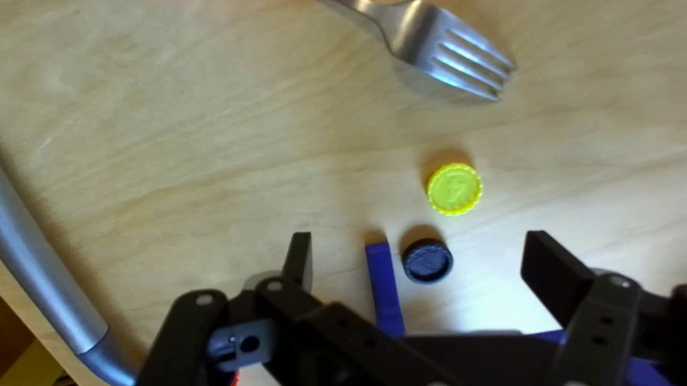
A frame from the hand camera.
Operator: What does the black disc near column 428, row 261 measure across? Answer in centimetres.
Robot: About 3.0 cm
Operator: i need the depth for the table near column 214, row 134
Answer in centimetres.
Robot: About 21.1 cm
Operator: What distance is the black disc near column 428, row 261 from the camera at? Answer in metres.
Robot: About 0.246 m
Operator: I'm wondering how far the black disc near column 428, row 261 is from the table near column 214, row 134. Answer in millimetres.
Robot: About 146 mm
